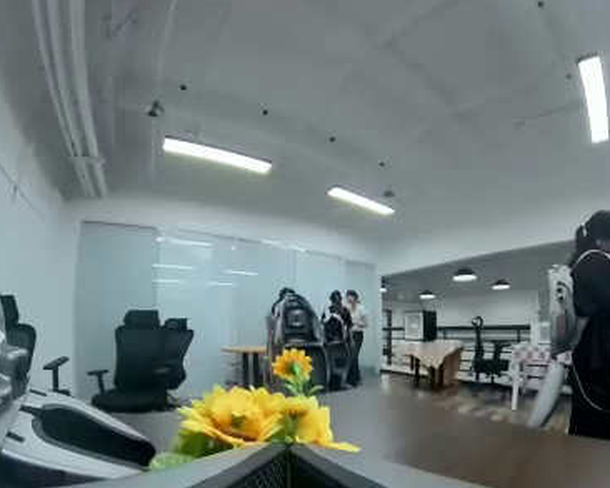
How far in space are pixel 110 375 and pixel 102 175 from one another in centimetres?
237.2

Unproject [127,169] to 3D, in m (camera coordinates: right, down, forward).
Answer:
(-2.361, -1.140, 3.092)

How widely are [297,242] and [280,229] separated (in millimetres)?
361

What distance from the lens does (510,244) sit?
3.26m

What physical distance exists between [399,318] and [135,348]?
517.1 centimetres

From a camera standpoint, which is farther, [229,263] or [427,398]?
[229,263]

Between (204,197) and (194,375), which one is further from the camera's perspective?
(204,197)

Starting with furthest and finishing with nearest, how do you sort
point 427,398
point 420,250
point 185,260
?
point 420,250 > point 185,260 > point 427,398

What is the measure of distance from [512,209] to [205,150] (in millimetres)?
4159

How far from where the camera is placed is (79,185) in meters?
2.72

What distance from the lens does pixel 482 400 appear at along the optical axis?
224.0 cm

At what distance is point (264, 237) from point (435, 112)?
294.4 centimetres

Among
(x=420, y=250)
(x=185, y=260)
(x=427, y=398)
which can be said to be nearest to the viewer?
(x=427, y=398)

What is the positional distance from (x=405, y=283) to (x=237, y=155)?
468.1 centimetres

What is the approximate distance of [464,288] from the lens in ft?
17.09

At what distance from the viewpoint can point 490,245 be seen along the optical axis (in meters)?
3.51

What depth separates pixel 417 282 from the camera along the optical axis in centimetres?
568.5

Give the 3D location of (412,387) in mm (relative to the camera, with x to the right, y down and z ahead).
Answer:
(1636, 2032, 3147)

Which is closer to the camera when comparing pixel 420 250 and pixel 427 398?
pixel 427 398

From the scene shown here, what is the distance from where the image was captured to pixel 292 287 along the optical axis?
400.9 cm

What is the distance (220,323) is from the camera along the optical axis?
324.5 centimetres

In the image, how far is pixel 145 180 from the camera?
3199 millimetres

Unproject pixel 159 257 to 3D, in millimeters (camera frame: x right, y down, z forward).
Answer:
(-1908, 100, 3070)
